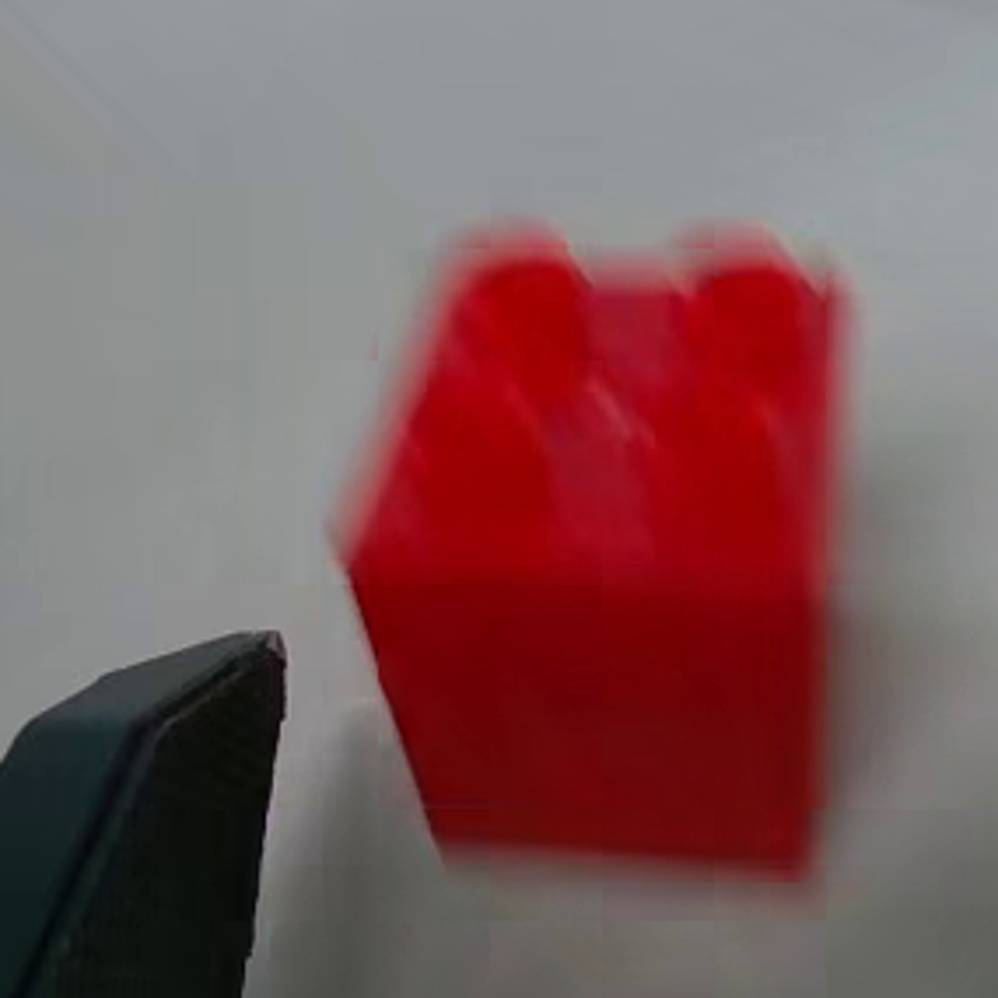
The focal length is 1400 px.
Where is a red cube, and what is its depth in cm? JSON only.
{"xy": [590, 544], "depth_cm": 8.8}
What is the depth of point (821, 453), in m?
0.091
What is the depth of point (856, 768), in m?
0.113
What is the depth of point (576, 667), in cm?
9.4
